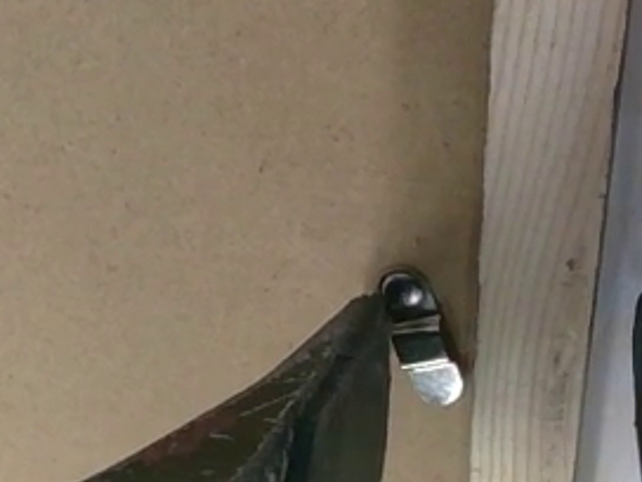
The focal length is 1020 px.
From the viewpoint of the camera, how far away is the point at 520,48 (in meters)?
0.126

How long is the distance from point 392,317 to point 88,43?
0.186ft

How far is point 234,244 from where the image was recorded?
15.6cm

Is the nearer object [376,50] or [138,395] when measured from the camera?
[376,50]

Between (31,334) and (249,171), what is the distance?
52 millimetres

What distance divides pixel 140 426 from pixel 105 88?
63 mm

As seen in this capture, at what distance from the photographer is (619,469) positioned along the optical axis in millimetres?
168

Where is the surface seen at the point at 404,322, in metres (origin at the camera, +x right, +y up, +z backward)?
(0.013, -0.012, -0.153)

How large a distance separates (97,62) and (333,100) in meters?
0.033

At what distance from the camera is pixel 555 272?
14.1cm

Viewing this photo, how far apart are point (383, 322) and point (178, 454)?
50mm

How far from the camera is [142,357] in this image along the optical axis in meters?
0.174

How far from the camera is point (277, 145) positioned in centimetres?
14.5

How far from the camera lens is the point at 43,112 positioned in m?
0.153

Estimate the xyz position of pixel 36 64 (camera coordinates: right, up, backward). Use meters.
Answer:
(-0.038, 0.024, -0.149)

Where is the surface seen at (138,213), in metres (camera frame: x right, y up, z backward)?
(-0.026, 0.004, -0.158)

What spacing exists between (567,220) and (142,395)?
0.261ft

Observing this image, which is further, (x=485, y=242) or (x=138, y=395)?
(x=138, y=395)

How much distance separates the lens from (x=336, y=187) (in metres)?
0.146

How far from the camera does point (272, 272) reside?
6.18 inches
